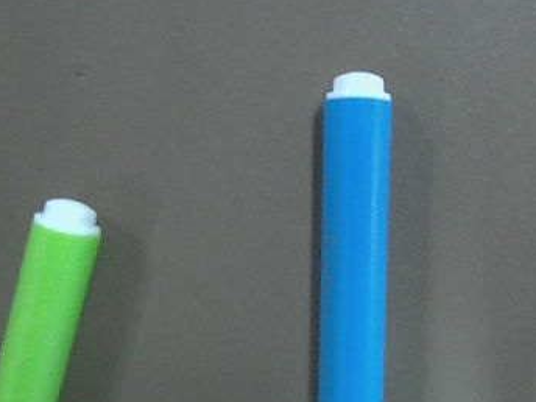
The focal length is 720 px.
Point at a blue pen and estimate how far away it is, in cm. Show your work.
Position in the image: (357, 105)
Endpoints: (320, 331), (384, 333)
Span in pixels = sqrt((384 - 320)^2 + (333 - 331)^2) = 64 px
Real span: about 1.5 cm
Distance from the camera = focal length * real span / span in pixels = 720 * 1.5 / 64 = 16.9 cm
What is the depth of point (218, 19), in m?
0.176
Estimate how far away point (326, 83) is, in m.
0.177
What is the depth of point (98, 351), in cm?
18.2
